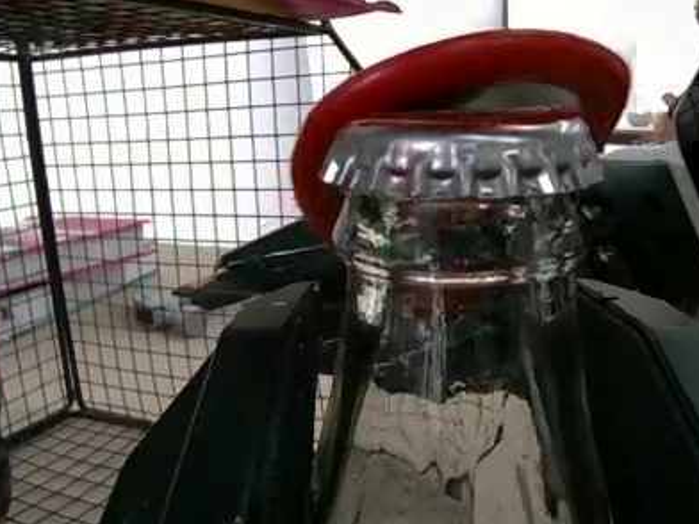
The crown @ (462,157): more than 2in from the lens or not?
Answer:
Yep.
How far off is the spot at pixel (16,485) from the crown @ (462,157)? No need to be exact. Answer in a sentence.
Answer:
distance from the crown @ (462,157) to the spot at pixel (16,485) is roughly 14in
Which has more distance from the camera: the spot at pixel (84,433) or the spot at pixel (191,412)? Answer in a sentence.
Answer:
Of the spot at pixel (191,412) and the spot at pixel (84,433), the more remote from the camera is the spot at pixel (84,433).
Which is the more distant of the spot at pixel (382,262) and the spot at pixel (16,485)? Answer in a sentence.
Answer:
Between the spot at pixel (382,262) and the spot at pixel (16,485), the one lying at greater depth is the spot at pixel (16,485).
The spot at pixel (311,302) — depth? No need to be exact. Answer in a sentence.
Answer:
Along the camera's viewing axis, the spot at pixel (311,302) is 4in out.
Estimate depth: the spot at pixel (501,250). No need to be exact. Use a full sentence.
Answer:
The distance from the camera to the spot at pixel (501,250) comes out to 3in.
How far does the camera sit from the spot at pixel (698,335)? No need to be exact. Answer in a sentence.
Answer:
Seen from the camera, the spot at pixel (698,335) lies at a depth of 3in.
